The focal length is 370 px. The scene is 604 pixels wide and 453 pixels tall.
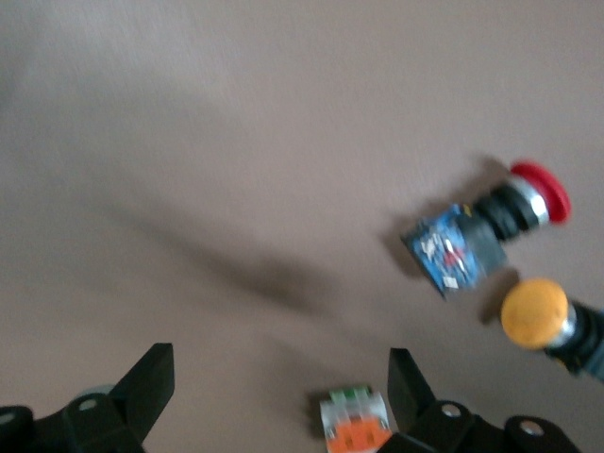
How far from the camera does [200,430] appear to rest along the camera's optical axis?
0.227 meters

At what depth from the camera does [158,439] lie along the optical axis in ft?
0.747

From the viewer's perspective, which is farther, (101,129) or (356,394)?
(356,394)

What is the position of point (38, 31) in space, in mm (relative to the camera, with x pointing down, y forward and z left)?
(-100, 183, 134)

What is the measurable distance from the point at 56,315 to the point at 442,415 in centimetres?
21.3

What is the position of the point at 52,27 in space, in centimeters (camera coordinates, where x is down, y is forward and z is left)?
(-10.2, 18.2, 12.7)

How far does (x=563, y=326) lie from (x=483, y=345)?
48mm

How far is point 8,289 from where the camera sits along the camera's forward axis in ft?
0.679

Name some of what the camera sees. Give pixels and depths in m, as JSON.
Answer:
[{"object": "white-and-orange green button", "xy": [356, 425], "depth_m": 0.198}, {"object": "orange cap", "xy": [534, 315], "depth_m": 0.194}]

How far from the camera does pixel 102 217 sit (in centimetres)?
20.1

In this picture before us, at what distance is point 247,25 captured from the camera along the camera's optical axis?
0.185 metres

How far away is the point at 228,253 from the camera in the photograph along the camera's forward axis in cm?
20.7

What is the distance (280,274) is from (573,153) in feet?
0.582

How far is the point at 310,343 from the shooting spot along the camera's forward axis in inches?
8.63

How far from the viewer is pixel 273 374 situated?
0.729ft

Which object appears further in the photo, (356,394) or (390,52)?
(356,394)

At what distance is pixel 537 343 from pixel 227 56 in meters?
0.221
